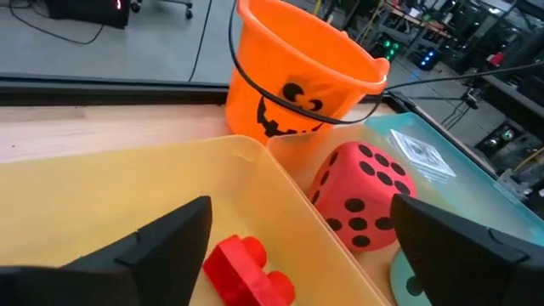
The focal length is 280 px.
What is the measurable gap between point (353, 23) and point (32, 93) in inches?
189.16

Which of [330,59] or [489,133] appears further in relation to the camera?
[489,133]

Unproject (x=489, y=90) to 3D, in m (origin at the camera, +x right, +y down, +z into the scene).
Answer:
(0.692, -0.211, 0.877)

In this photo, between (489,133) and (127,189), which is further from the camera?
(489,133)

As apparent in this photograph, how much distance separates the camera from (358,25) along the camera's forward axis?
4.322m

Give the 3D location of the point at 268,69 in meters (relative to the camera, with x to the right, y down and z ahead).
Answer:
(-0.005, -0.076, 0.240)

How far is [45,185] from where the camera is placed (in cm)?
14.9

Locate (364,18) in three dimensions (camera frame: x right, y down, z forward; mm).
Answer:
(1397, -2141, 4248)

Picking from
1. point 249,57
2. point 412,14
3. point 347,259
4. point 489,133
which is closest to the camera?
point 347,259

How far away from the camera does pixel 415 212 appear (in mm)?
90

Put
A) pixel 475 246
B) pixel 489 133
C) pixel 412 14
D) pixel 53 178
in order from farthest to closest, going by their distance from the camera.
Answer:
pixel 412 14, pixel 489 133, pixel 53 178, pixel 475 246

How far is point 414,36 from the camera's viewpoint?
4.683 metres

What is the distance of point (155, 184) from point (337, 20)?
4832 millimetres

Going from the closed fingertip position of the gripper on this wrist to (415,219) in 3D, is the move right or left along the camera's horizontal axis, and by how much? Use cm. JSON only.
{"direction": "right", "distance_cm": 3.6}

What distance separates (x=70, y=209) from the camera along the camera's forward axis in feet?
0.550

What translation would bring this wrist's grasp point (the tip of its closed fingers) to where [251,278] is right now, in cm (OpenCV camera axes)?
(-2.5, 6.0, 6.8)

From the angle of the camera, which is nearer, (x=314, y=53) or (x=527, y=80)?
(x=314, y=53)

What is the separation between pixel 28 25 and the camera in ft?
5.487

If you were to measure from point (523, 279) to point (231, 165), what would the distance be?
199 millimetres

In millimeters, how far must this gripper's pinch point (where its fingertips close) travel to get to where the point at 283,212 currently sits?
107

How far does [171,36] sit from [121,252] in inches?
104.27

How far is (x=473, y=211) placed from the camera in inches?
17.29

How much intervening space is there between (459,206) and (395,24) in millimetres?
4884

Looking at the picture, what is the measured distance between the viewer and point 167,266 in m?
0.072

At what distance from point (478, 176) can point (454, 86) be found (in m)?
4.067

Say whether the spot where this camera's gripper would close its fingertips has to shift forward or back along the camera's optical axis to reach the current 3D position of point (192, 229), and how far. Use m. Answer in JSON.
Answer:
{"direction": "back", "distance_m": 0.022}

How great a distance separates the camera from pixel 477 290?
0.067 metres
